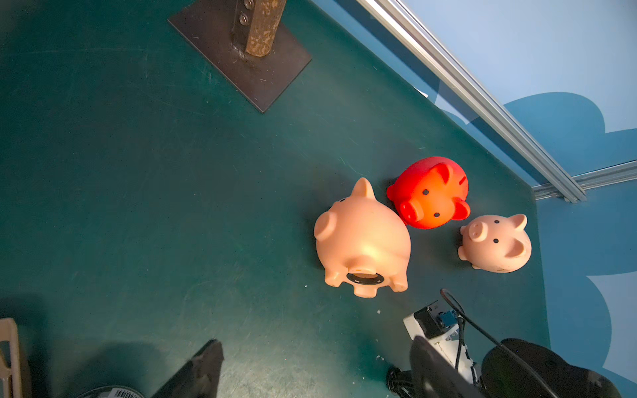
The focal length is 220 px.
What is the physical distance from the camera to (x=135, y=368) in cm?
20.2

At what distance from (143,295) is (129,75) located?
0.713 feet

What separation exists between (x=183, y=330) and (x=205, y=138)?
197 mm

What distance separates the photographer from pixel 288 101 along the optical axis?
0.327 metres

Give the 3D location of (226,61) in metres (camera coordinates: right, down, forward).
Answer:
(-0.117, -0.180, 0.290)

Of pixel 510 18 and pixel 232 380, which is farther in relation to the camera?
pixel 510 18

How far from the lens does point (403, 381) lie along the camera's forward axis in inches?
12.30

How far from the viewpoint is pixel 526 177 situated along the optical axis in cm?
67.7

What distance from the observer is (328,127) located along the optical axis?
1.160ft

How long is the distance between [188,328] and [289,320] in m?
0.110

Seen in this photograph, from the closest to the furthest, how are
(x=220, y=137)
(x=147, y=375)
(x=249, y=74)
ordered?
1. (x=147, y=375)
2. (x=220, y=137)
3. (x=249, y=74)

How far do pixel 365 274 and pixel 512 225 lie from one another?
324mm

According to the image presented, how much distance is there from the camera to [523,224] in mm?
396

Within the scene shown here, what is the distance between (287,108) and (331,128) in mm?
76

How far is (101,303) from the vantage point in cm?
19.9

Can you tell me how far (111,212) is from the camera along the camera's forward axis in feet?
0.698

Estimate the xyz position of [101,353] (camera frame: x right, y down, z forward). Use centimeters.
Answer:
(-18.7, 11.8, 19.4)

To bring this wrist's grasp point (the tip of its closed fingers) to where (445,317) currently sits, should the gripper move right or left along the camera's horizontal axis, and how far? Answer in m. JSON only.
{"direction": "right", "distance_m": 0.153}

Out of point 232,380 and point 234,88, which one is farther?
point 234,88

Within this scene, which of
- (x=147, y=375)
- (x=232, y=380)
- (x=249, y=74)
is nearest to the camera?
(x=147, y=375)

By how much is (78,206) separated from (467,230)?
0.568 meters

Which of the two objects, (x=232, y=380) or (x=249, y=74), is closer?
(x=232, y=380)

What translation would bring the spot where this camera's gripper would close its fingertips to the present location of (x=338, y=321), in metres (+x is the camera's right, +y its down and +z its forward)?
(0.031, 0.093, 0.210)

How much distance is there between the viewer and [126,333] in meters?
0.204

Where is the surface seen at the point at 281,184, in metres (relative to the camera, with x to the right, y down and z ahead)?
(-0.046, -0.030, 0.299)

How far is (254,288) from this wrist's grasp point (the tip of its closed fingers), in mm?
184

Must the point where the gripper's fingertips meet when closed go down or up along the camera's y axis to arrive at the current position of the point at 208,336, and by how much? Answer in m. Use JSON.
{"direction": "down", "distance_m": 0.074}
